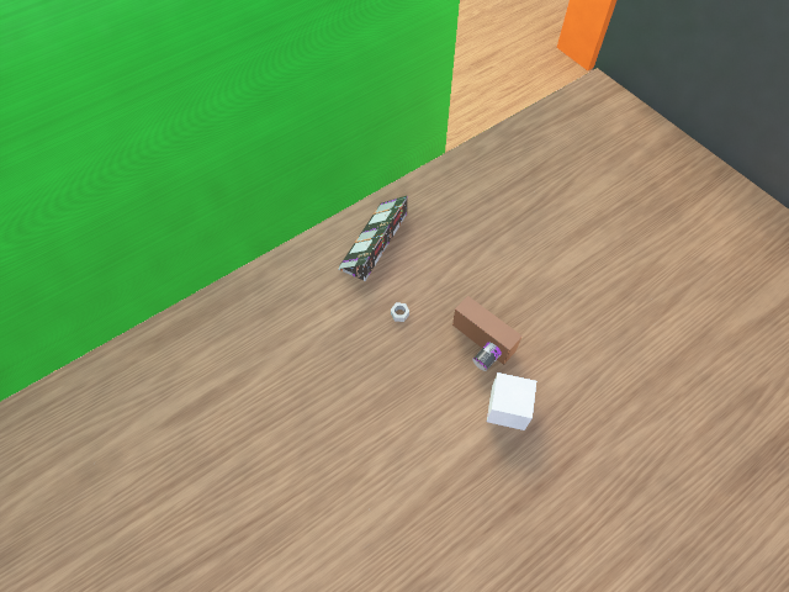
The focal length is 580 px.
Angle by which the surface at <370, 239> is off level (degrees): 42°
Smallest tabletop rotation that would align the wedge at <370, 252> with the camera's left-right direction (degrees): 63°
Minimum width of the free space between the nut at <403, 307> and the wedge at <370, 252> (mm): 52 mm
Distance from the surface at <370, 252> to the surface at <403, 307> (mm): 76 mm
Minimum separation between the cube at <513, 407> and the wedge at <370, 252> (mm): 197 mm
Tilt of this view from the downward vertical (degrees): 30°
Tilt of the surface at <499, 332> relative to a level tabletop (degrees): 1°
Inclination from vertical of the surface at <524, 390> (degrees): 90°
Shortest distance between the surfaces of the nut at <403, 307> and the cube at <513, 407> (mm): 125 mm
